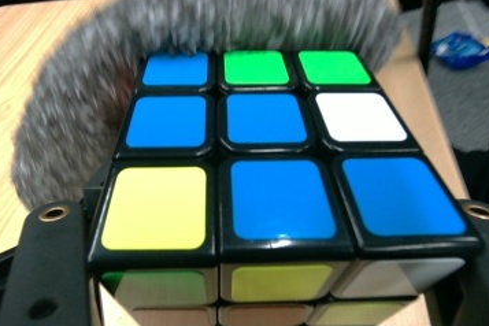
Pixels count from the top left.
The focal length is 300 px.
### Which way must the camera pan, right or left, for the fuzzy grey cloth at x=67, y=130 to leave the frame without ever passing the middle? Format: JSON
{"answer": "right"}

### Hooking the fuzzy grey cloth at x=67, y=130 and towing it leftward across the picture would take it which way, toward the centre or away from the centre? Format: JSON
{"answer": "away from the centre"}

